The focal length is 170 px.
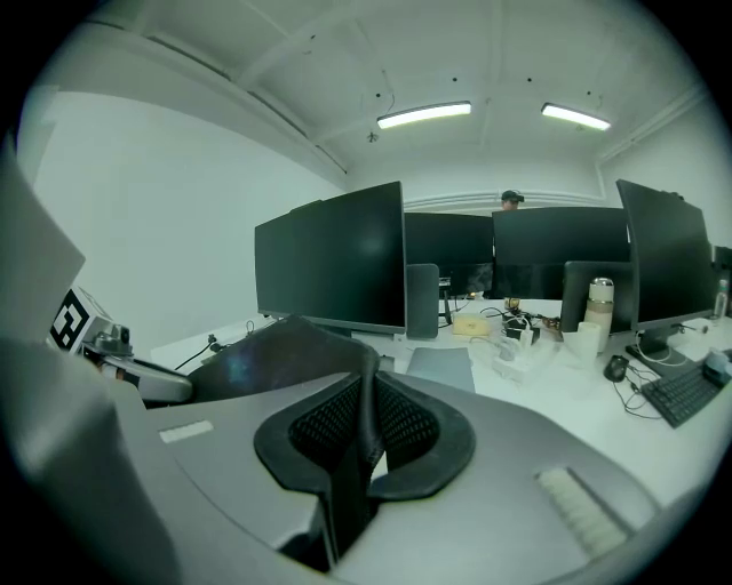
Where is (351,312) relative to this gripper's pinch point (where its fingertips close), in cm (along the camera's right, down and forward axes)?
(-3.2, 0.0, 28.5)

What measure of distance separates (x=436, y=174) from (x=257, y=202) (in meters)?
2.876

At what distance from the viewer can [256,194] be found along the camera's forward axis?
1.509m

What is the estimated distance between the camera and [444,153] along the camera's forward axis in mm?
2522

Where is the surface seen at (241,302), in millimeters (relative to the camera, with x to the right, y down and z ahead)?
(-1176, 120, 1386)

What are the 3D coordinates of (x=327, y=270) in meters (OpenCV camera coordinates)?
(-0.100, -0.047, 0.411)

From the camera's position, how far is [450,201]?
2.570 meters

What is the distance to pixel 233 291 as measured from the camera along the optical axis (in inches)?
51.96

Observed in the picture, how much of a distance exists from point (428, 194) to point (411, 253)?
2738mm

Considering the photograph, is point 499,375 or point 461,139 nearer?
point 499,375

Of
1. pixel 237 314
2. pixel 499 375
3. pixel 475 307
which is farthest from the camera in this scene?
pixel 237 314

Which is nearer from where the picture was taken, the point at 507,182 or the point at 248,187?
the point at 248,187

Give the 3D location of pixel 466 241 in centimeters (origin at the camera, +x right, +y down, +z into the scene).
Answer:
(43.0, -21.1, 68.9)

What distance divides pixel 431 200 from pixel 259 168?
102.03 inches

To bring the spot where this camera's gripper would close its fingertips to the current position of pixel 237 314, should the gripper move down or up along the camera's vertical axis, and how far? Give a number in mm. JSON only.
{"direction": "down", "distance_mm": 179}

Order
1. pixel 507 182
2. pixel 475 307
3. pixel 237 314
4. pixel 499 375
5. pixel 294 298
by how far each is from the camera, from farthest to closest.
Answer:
pixel 507 182 > pixel 237 314 > pixel 475 307 > pixel 294 298 > pixel 499 375

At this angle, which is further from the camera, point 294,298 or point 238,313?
point 238,313

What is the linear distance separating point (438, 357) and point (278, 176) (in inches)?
96.25

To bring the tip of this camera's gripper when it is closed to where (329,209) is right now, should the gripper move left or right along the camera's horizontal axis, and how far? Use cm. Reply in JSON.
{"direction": "left", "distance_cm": 8.8}

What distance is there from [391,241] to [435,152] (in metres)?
3.535

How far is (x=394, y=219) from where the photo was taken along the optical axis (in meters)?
0.329

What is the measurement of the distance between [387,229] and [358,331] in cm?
43.9

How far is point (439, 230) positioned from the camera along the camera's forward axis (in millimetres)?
669

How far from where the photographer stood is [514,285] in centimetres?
57.2

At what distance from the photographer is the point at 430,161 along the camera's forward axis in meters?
2.657

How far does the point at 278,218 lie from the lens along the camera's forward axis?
481mm

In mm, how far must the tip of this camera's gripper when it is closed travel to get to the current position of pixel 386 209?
317
